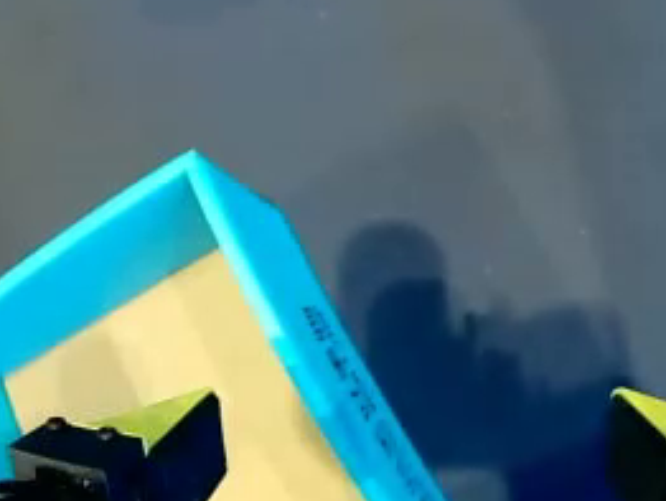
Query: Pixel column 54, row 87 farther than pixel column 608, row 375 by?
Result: About 89 millimeters.
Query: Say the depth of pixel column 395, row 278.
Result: Close to 356 millimeters.
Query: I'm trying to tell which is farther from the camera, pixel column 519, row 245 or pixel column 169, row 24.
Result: That's pixel column 169, row 24.
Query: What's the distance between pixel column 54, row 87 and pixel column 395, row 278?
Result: roughly 336 millimeters
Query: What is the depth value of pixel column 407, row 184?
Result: About 361 millimeters.
